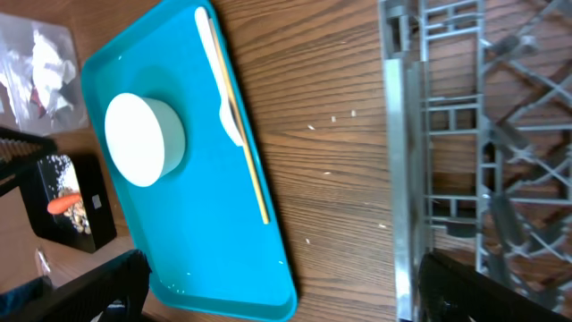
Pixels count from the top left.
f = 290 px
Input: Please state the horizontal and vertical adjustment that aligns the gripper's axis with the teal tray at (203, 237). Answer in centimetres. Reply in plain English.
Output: To line the gripper up with the teal tray at (203, 237) in its own frame, it should move 11.6 cm to the left and 20.2 cm down.
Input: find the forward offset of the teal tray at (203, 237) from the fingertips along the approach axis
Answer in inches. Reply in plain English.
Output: Only counting the approach direction, the teal tray at (203, 237) is forward of the fingertip plane by 10.2 in.
